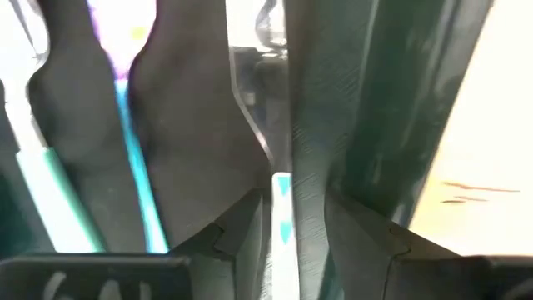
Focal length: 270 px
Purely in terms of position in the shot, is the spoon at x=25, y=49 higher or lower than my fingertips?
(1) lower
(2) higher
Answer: (2) higher
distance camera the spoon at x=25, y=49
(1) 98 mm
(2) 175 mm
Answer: (1) 98 mm
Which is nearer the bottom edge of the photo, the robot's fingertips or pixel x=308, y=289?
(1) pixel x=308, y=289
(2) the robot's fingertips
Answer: (1) pixel x=308, y=289
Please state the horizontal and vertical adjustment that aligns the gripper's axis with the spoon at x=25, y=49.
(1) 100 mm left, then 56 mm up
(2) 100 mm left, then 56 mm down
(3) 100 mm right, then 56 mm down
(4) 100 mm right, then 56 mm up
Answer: (1) 100 mm left, then 56 mm up
